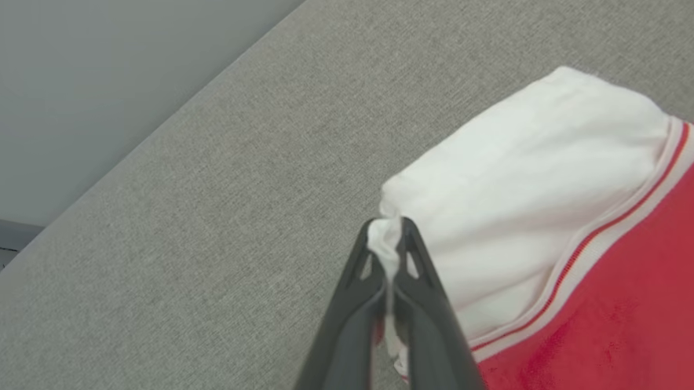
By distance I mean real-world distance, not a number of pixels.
Operator: Please give distance of point (281, 77) from point (16, 315). Use a full sentence.
Robot: Point (281, 77) and point (16, 315) are 247 mm apart.
Operator: Tell me how far it is between point (246, 346) and point (617, 362). Use a full sentence.
Robot: The 3D distance between point (246, 346) and point (617, 362) comes to 182 mm.
Operator: What depth does the camera see point (617, 362) at? Use a full sentence.
Robot: In this image, the depth of point (617, 362) is roughly 157 mm.
Operator: What's the camera depth reading for point (688, 96)? Use a full sentence.
Robot: The depth of point (688, 96) is 180 mm.
